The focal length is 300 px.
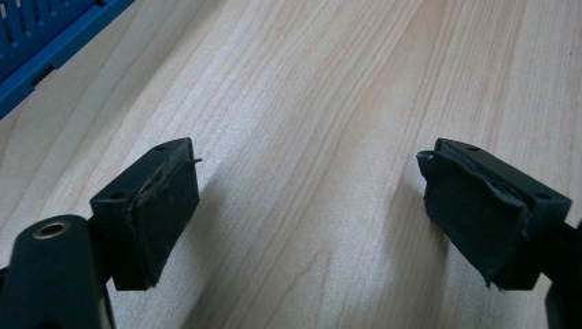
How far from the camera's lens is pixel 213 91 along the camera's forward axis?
121 mm

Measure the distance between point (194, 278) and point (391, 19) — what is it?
13.8cm

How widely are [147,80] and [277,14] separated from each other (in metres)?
0.07

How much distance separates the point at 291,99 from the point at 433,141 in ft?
0.19

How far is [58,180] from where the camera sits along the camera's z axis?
0.10 m

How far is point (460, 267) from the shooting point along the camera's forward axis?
94 mm

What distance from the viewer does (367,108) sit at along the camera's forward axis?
0.387 feet

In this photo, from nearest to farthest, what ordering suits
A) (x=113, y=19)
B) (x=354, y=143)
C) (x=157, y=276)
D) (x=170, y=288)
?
(x=157, y=276), (x=170, y=288), (x=354, y=143), (x=113, y=19)

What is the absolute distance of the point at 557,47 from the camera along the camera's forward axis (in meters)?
0.13

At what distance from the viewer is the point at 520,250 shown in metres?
0.06

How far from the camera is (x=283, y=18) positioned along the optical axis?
0.454 ft

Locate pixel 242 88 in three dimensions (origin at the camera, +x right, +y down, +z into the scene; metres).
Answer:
(-0.020, -0.031, 0.121)

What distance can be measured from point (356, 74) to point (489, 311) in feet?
0.31

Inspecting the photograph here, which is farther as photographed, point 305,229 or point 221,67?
point 221,67

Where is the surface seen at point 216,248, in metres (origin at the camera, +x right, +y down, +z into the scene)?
(-0.024, 0.027, 0.095)

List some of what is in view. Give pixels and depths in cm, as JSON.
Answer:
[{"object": "rack", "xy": [43, 41], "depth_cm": 12.1}]

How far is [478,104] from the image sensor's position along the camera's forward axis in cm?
12.0

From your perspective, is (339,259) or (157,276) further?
(339,259)
